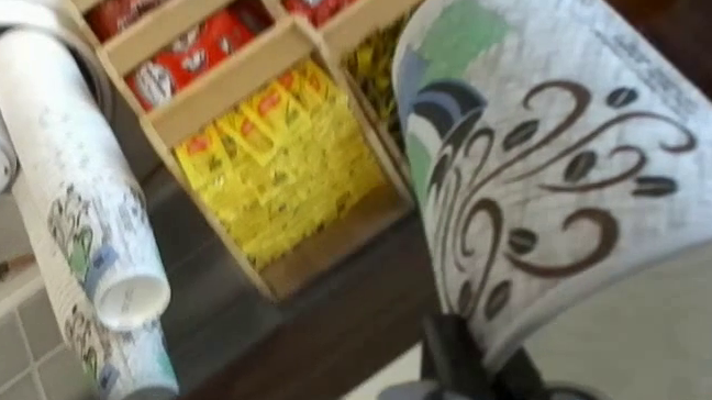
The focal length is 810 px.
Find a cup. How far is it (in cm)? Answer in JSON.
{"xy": [645, 262], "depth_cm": 12.8}
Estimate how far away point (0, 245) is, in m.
1.015
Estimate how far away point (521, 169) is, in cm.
15.3
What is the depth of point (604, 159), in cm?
14.3
